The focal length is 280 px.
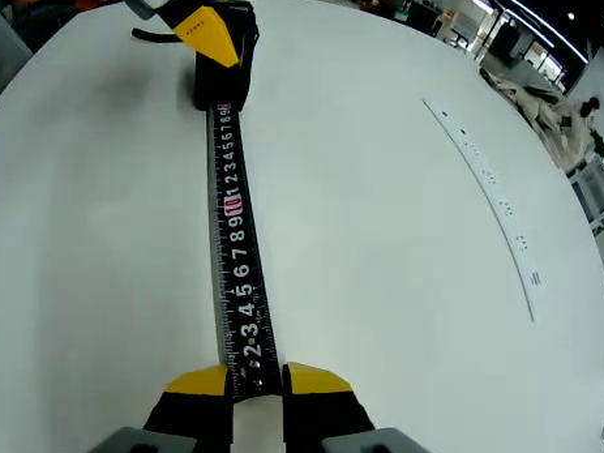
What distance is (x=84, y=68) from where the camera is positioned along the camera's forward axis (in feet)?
0.678

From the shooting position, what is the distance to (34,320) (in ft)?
0.307

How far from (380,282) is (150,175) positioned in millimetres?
164

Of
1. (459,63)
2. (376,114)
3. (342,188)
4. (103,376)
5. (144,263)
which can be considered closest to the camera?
(103,376)

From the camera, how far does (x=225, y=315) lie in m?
0.119

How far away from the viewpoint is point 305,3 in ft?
1.544

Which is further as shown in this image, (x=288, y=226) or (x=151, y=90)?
(x=151, y=90)

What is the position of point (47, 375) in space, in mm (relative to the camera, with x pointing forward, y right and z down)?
(83, -133, 81)

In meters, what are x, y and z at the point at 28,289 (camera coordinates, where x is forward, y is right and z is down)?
(0.100, -0.161, 0.037)

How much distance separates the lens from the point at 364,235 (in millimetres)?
180

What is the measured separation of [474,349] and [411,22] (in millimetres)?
5071

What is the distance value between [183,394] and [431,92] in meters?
0.447

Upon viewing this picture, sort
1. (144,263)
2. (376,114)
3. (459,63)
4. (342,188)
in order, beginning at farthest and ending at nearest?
(459,63) → (376,114) → (342,188) → (144,263)

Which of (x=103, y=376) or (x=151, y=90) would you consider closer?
(x=103, y=376)

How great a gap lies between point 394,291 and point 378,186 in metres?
0.083

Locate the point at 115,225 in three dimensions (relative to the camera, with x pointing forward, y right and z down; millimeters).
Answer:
(137, -110, -2)

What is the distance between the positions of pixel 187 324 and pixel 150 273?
0.035 meters

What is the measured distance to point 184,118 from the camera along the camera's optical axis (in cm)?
19.3

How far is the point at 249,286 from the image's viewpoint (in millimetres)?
128

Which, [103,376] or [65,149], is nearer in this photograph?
[103,376]

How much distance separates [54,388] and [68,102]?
0.826ft

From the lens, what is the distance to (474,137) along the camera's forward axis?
1.041ft

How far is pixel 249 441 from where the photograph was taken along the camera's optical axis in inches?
4.06
